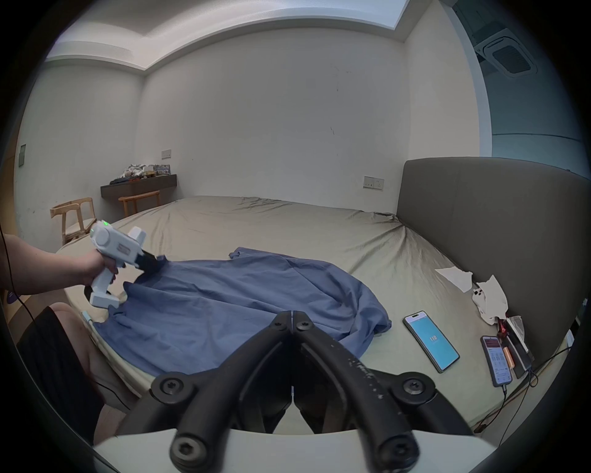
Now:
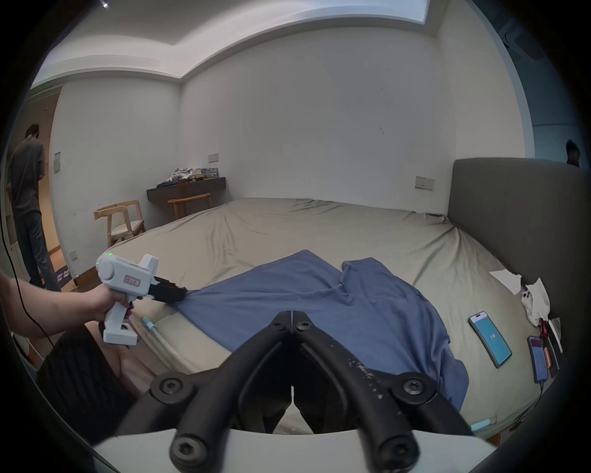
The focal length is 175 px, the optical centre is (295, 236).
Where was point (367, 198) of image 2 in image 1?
[315, 197]
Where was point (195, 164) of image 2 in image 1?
[148, 160]
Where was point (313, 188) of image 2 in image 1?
[261, 187]
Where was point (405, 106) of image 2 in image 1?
[360, 108]
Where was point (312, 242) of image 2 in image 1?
[245, 240]
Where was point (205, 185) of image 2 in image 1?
[156, 182]
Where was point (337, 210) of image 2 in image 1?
[282, 209]
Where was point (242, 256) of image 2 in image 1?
[175, 254]
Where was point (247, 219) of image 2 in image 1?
[190, 217]
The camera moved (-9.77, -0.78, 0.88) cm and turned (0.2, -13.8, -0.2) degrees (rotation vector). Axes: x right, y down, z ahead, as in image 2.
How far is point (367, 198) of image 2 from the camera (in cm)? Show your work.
In image 1: (315, 197)
Lens distortion: small
Without the rotation = (315, 197) rotated by (-0.2, 13.8, 0.2) degrees = (360, 195)
Shift in x = 360 − 367 = -7 px, too small to triangulate
Estimated depth ≈ 136.2 cm
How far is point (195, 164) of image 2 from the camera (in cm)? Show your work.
In image 1: (148, 160)
Lens distortion: too large to triangulate
Estimated depth ≈ 189.1 cm
